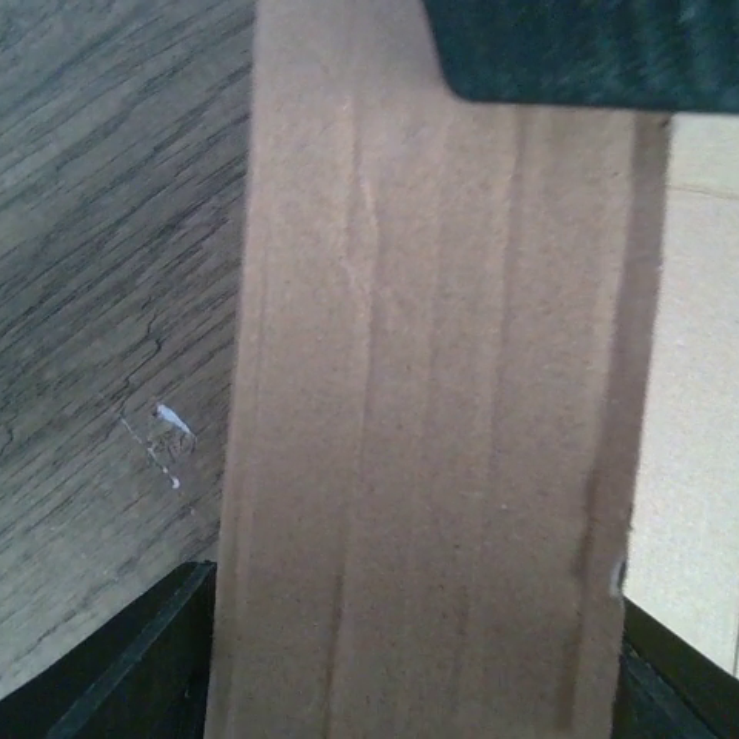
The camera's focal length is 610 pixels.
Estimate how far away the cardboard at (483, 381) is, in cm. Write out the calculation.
Actual size ≈ 4.5 cm
Opposite edges: (239, 364), (643, 393)
Apparent size = sqrt((643 - 239)^2 + (393 - 364)^2) = 405 px
Depth = focal length * actual size / apparent size = 610 * 4.5 / 405 = 6.8 cm
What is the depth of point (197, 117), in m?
0.16
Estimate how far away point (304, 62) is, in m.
0.07
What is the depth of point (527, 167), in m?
0.06
